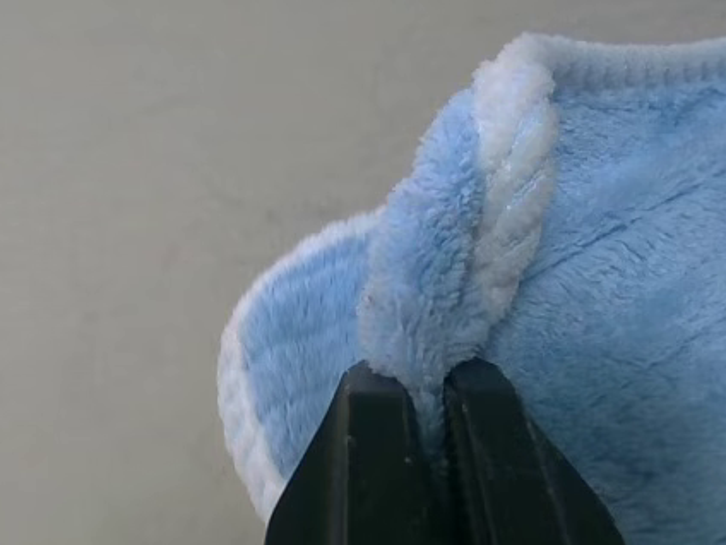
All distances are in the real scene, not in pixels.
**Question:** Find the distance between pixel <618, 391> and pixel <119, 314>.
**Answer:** Approximately 11.1cm

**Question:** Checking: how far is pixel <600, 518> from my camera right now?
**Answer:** Approximately 6.8cm

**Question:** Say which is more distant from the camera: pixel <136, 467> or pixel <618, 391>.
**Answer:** Pixel <136, 467>

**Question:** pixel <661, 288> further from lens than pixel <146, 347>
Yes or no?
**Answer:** No

